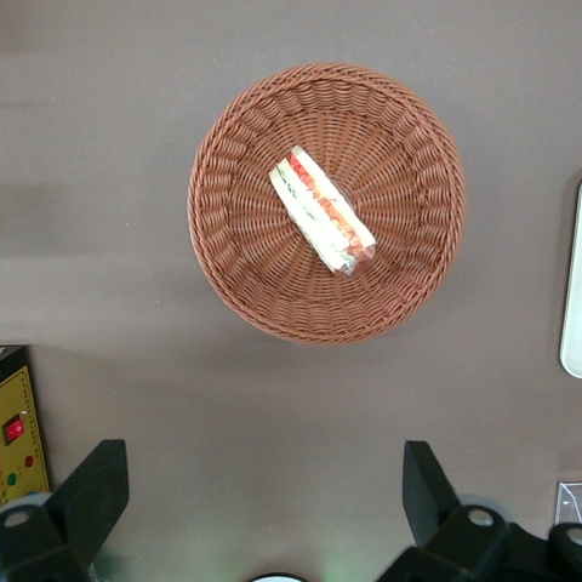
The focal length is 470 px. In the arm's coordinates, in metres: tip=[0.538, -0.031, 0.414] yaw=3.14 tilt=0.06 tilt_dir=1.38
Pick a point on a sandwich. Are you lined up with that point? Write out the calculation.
Sandwich: at (321, 210)
Spot straight below the gripper: (295, 267)
Error right in the image ~ 0.029 m
Error up in the image ~ 0.068 m
Image right, in the arm's axes = (cos(yaw), sin(yaw)) = (cos(3.14), sin(3.14)) = (-1.000, 0.002)
Image up, in the arm's axes = (-sin(yaw), cos(yaw)) = (-0.002, -1.000)
Move = error right * image right + error up * image up = 0.029 * (-1.000, 0.002) + 0.068 * (-0.002, -1.000) = (-0.029, -0.068) m
Target = tip + move = (0.538, -0.031) + (-0.029, -0.068) = (0.509, -0.099) m
Distance to move = sqrt((-0.029)**2 + (-0.068)**2) = 0.074 m
Lined up (within 0.02 m)? 0.074 >= 0.02, so no
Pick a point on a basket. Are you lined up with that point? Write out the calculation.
Basket: at (241, 255)
Spot straight below the gripper: (295, 267)
Error right in the image ~ -0.062 m
Error up in the image ~ 0.015 m
Image right, in the arm's axes = (cos(yaw), sin(yaw)) = (cos(3.14), sin(3.14)) = (-1.000, 0.002)
Image up, in the arm's axes = (-sin(yaw), cos(yaw)) = (-0.002, -1.000)
Move = error right * image right + error up * image up = -0.062 * (-1.000, 0.002) + 0.015 * (-0.002, -1.000) = (0.062, -0.015) m
Target = tip + move = (0.538, -0.031) + (0.062, -0.015) = (0.600, -0.046) m
Distance to move = sqrt(0.062**2 + (-0.015)**2) = 0.064 m
Lined up (within 0.02 m)? 0.064 >= 0.02, so no
